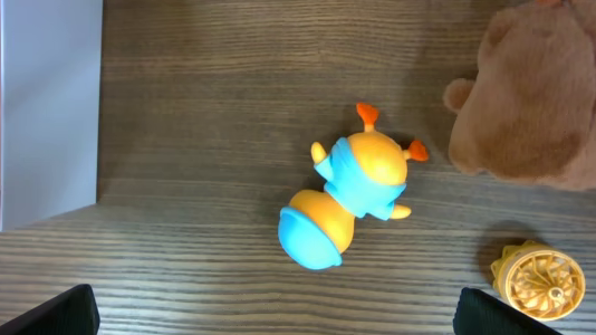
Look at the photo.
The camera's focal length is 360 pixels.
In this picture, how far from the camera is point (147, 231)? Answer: The depth is 29.0 cm.
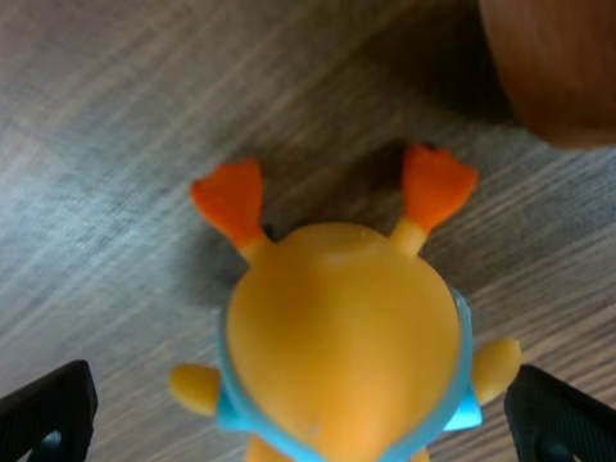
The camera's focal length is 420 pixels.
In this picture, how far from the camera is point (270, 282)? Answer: The depth is 7.9 cm.
